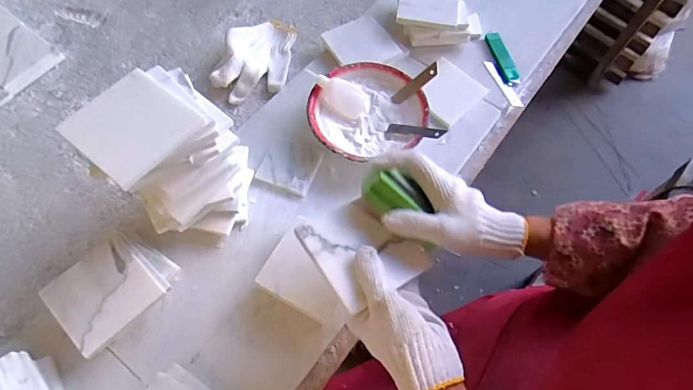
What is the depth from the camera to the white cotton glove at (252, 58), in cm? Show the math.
Edges: (210, 74), (287, 74)
True size parallel to the image plane ≈ 12.9 cm
Size in the image = 287 - 210 = 77 px
Focal length ≈ 420 px
Depth = focal length * true size / size in the image = 420 * 12.9 / 77 = 70.4 cm
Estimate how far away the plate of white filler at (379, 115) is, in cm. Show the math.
Edges: (306, 114), (430, 114)
True size parallel to the image plane ≈ 18.5 cm
Size in the image = 430 - 306 = 124 px
Depth = focal length * true size / size in the image = 420 * 18.5 / 124 = 62.7 cm
